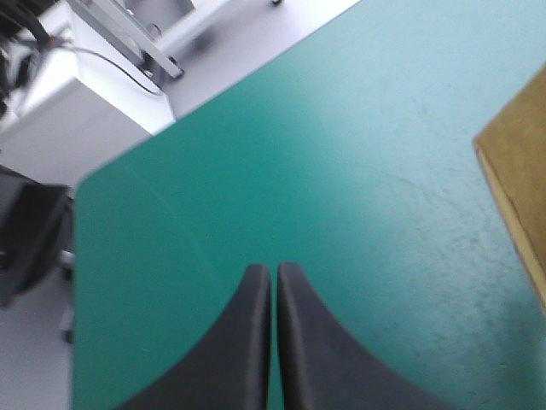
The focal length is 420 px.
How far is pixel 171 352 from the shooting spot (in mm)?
426

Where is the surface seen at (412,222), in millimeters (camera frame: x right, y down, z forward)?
(129, 35, 384)

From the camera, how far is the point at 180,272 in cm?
47.0

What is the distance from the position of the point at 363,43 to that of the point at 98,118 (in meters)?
1.22

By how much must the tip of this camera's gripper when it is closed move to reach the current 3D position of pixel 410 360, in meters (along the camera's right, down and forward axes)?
(0.109, 0.107, 0.214)

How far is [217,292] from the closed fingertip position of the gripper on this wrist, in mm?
331

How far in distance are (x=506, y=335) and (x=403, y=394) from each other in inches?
12.19

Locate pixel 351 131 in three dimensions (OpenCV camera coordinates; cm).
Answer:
(8.8, -5.7, 45.8)

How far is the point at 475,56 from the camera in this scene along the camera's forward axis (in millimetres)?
430

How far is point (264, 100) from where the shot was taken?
0.54 meters

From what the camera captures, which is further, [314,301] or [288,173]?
[288,173]

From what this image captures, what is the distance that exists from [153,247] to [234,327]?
445mm

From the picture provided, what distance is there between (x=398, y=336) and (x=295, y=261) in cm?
11.6

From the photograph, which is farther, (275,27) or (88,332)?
(275,27)

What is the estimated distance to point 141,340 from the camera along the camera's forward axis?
17.63 inches

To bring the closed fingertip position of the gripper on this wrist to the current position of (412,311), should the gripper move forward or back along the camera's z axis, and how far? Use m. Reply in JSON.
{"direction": "forward", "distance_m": 0.230}

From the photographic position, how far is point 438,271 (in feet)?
1.17

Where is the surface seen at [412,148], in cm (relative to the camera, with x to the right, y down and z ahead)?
(14.1, -3.5, 41.7)

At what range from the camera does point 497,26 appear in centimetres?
43.4

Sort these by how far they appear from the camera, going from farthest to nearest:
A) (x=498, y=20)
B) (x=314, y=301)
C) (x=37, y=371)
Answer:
(x=37, y=371)
(x=498, y=20)
(x=314, y=301)

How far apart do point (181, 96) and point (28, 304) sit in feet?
3.83

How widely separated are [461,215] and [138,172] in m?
0.41

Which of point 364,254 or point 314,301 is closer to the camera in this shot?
point 314,301

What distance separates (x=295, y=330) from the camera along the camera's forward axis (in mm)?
82

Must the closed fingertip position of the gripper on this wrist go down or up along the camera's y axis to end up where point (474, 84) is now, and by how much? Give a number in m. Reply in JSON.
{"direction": "up", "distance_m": 0.130}

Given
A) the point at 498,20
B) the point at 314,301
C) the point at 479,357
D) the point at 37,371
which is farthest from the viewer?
the point at 37,371

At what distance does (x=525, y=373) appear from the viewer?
0.30 meters
